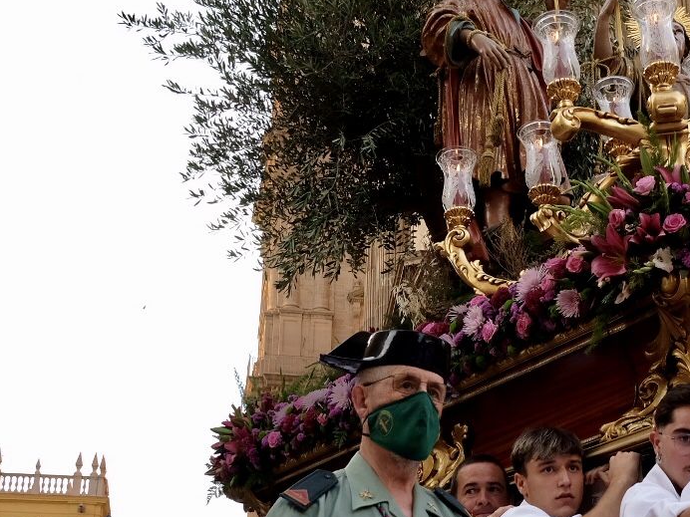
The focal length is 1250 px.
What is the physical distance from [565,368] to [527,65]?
3.12m

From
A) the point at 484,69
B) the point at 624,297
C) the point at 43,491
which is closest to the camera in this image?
the point at 624,297

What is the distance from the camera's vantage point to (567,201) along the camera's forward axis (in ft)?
21.7

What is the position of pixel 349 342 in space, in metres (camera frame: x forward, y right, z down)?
(3.26, 0.01, 0.22)

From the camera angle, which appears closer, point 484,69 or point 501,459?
point 501,459

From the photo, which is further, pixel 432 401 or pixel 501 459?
pixel 501 459

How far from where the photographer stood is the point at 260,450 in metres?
7.07

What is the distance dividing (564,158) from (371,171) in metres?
2.19

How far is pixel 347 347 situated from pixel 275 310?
81.6 ft

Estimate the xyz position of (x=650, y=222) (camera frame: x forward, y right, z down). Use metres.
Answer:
(4.93, 1.22, -0.15)

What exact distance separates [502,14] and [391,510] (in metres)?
5.98

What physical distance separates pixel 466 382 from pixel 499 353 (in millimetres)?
256

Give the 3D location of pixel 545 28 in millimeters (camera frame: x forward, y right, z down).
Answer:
(6716, 1075, -1229)

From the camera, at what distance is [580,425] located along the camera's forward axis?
18.4 feet

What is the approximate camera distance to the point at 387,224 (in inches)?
480

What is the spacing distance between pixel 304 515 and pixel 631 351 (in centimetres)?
273

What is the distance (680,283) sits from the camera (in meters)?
4.94

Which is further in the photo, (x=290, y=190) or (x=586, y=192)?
(x=290, y=190)

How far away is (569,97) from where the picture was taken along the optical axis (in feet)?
21.0

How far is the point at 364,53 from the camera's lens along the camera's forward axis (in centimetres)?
1144

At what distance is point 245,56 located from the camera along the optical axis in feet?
40.0

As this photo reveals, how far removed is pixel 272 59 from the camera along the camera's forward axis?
1193cm

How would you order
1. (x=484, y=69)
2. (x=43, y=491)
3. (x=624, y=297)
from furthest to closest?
(x=43, y=491)
(x=484, y=69)
(x=624, y=297)
